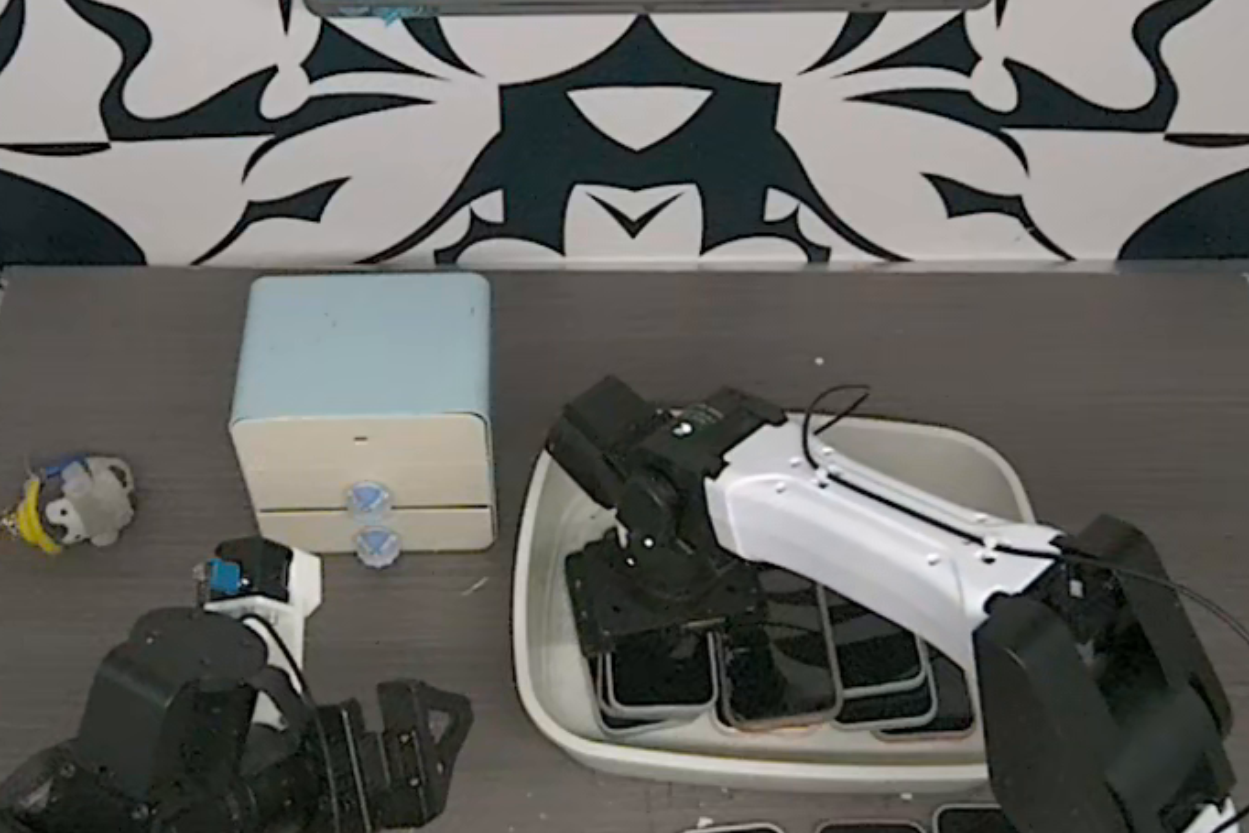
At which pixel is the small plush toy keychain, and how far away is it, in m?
(79, 497), 1.014 m
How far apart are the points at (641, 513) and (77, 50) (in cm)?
64.7
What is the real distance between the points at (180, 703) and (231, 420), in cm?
40.7
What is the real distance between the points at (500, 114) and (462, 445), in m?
0.340
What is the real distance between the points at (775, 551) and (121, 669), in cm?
32.2
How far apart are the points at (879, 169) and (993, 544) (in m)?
0.643
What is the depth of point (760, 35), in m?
1.092
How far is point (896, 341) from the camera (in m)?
1.252
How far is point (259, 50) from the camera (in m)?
1.093
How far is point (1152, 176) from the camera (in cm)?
118.8
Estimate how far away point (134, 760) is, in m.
0.537
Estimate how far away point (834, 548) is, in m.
0.656
